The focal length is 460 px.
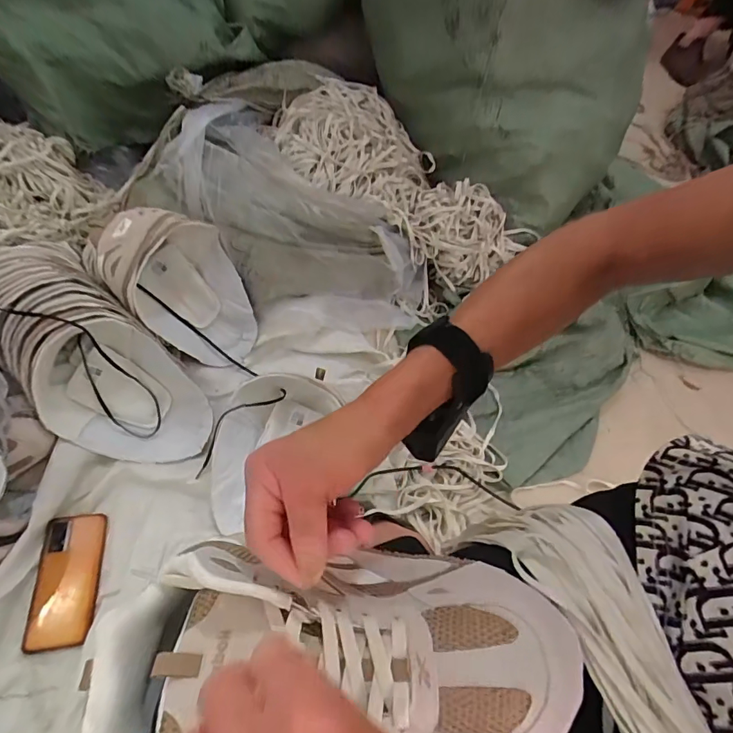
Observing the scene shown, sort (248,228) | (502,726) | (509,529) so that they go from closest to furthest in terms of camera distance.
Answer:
(502,726) → (509,529) → (248,228)

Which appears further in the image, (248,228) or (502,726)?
(248,228)

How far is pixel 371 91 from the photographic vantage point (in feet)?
3.33

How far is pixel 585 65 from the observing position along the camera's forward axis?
969 millimetres

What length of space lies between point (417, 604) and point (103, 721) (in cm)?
18.2

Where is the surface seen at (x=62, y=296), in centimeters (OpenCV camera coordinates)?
(-43.3, -9.7, 63.2)

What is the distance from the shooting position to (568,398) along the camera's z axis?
81.8 centimetres

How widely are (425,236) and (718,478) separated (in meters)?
0.65

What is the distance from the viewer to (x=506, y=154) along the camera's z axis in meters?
0.90

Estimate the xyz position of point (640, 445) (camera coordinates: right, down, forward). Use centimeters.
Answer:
(46.1, 13.6, 78.9)

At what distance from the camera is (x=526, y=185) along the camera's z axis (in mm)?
924

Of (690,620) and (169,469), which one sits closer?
(690,620)

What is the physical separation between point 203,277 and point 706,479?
0.74 m

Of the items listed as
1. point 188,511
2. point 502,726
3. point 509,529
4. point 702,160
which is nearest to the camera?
point 502,726

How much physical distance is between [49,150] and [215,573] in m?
0.94

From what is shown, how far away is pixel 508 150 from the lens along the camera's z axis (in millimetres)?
897

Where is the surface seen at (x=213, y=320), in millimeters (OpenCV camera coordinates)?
(-273, -79, 801)

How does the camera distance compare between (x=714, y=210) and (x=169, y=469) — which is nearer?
(x=714, y=210)

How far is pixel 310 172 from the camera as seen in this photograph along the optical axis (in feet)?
2.70

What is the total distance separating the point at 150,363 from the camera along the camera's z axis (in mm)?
681

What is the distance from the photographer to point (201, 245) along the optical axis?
2.569ft

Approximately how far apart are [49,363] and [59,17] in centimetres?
65.4

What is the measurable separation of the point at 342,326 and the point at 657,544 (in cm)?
64.0
